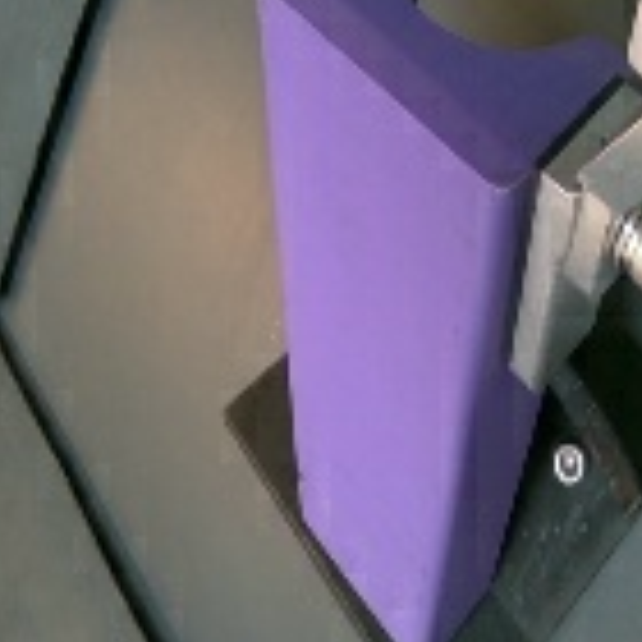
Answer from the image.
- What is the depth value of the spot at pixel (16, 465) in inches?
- 15.0 inches
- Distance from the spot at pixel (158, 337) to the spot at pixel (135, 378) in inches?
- 0.9 inches
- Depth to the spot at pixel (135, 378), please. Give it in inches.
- 13.8 inches
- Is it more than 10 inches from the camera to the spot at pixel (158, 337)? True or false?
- true
